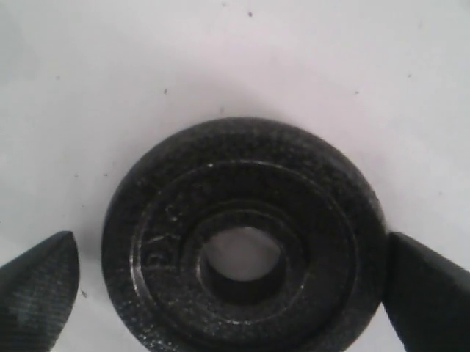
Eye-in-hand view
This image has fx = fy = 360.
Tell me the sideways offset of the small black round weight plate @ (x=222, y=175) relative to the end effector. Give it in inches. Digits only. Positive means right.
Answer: -0.1
